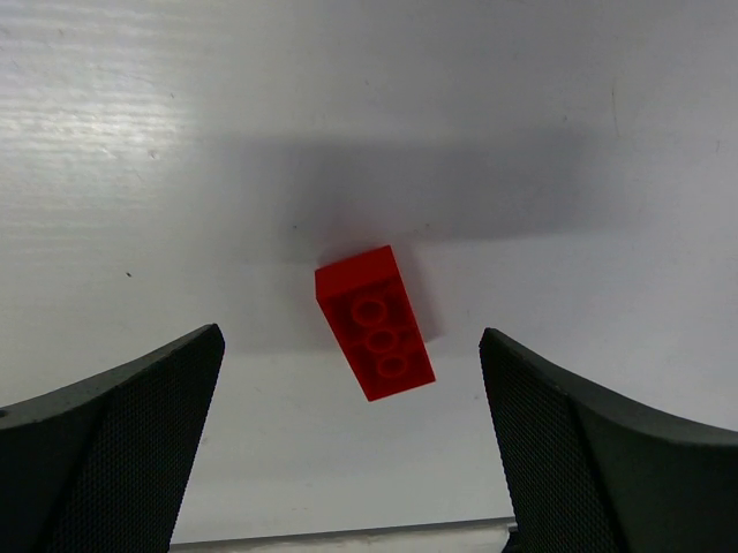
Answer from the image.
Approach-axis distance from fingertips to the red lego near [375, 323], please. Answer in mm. 16 mm
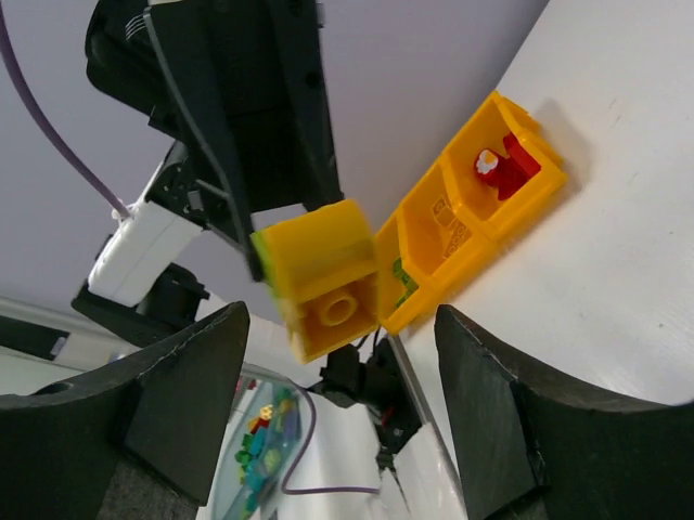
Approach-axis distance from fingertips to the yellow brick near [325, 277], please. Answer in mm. 8 mm
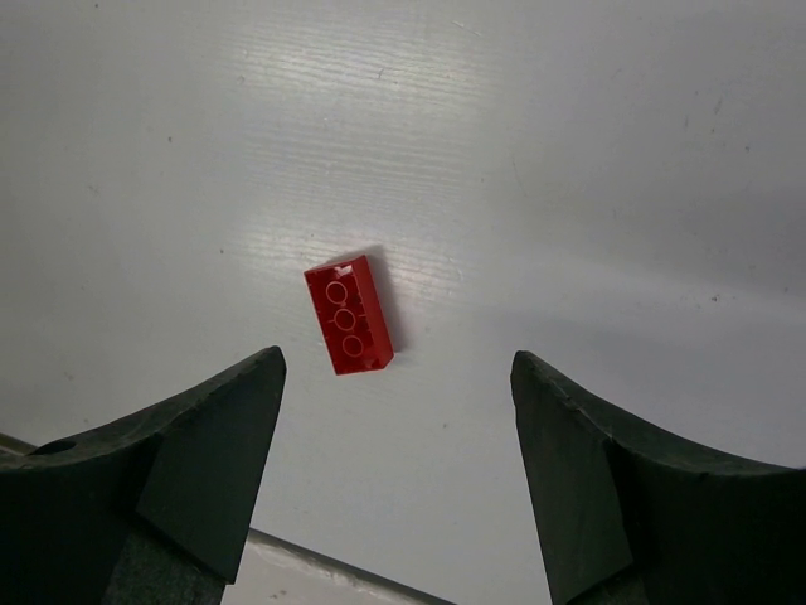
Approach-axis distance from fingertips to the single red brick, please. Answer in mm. 91 mm
